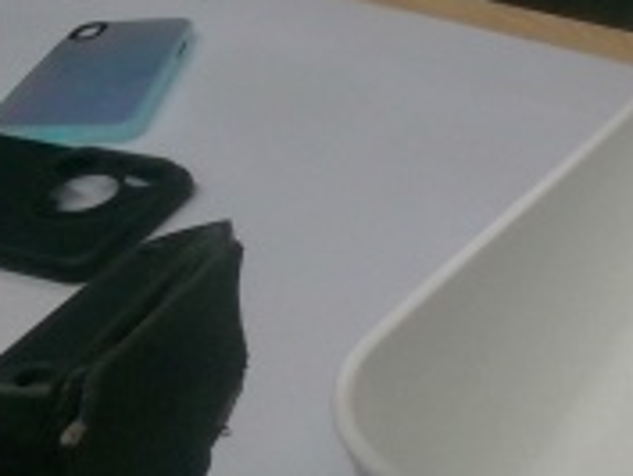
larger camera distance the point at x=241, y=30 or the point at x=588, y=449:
point at x=241, y=30
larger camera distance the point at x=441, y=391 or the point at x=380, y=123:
point at x=380, y=123
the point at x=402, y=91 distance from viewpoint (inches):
16.9
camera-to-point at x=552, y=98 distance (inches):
15.9
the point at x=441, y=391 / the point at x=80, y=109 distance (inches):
12.8
